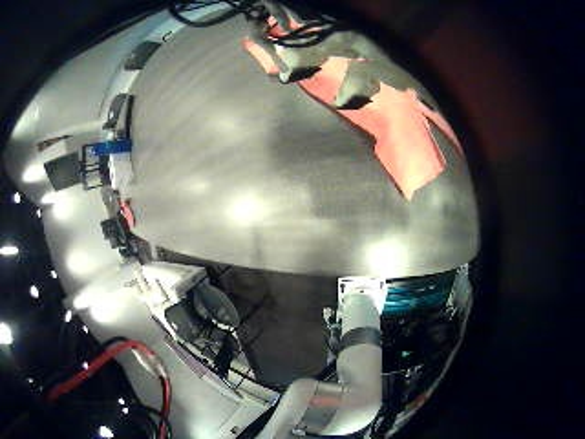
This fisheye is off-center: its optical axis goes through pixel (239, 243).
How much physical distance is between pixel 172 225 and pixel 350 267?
0.523 meters

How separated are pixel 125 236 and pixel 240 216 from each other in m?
4.073

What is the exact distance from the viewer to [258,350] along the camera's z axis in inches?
76.24

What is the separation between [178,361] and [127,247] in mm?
3601

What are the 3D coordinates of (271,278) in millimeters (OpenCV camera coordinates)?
(322, 343, 1274)

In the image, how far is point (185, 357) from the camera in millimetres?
2071

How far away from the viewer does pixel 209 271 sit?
68.09 inches

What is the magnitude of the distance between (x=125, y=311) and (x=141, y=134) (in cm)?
492.3

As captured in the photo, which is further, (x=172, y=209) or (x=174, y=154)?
(x=172, y=209)

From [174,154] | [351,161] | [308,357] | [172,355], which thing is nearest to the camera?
[351,161]

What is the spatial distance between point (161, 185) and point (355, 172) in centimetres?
53.5

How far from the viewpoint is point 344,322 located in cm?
22.1

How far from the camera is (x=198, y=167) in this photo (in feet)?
0.997

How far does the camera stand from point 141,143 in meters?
0.430

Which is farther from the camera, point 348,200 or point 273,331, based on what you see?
point 273,331

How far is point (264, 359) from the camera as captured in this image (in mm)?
1971

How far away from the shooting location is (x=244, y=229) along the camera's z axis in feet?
0.967

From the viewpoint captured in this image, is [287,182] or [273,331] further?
[273,331]

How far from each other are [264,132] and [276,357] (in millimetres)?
2610

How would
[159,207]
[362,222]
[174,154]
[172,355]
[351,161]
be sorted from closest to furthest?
[351,161] < [362,222] < [174,154] < [159,207] < [172,355]

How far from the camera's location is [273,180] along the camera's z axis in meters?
0.221

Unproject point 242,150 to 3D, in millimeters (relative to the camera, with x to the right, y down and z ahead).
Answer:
(8, -176, 229)

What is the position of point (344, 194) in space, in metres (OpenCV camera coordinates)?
(0.160, -0.073, 0.165)
